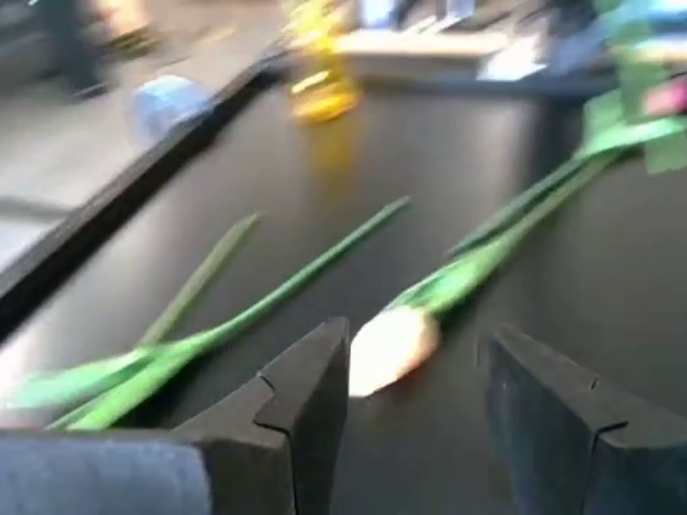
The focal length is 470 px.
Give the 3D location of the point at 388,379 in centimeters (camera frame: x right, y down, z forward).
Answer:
(2.4, 6.4, 24.1)

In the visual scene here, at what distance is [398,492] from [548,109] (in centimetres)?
42.0

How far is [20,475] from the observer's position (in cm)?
3.6

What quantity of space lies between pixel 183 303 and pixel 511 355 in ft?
0.89

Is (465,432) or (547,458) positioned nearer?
(547,458)

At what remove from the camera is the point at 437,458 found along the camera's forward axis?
21.9cm

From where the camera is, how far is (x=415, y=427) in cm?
23.3

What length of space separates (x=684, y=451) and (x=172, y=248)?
1.183 ft

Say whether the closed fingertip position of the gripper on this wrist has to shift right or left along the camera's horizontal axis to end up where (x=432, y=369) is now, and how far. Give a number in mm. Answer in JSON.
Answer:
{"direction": "right", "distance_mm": 32}

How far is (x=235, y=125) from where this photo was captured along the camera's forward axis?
1.693 feet

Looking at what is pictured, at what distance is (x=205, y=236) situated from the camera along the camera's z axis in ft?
1.21

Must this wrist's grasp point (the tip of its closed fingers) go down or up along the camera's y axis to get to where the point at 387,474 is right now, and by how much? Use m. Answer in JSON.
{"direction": "down", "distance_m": 0.083}

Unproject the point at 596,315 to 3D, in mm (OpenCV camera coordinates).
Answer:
(154, 35, 271)

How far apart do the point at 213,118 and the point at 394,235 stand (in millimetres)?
275

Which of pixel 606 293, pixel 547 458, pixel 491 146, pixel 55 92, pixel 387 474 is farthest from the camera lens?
pixel 55 92

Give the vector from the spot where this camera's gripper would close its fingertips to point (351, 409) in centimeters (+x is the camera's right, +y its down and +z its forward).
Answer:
(-1.4, 6.1, 13.6)

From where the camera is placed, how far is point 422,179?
40.1cm

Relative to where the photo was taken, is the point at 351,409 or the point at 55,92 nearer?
the point at 351,409

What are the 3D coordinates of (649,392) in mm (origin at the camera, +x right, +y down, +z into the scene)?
(161, 71, 230)

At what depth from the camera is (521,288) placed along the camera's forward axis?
0.965 ft

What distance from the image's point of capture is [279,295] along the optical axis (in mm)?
312

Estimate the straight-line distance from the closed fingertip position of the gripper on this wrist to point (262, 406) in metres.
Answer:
0.05

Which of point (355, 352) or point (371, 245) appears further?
point (371, 245)

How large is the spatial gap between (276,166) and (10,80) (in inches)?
145.48

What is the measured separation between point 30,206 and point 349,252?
7.224ft

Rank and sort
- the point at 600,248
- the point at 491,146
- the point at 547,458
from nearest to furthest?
the point at 547,458 < the point at 600,248 < the point at 491,146

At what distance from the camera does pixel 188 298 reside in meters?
0.32
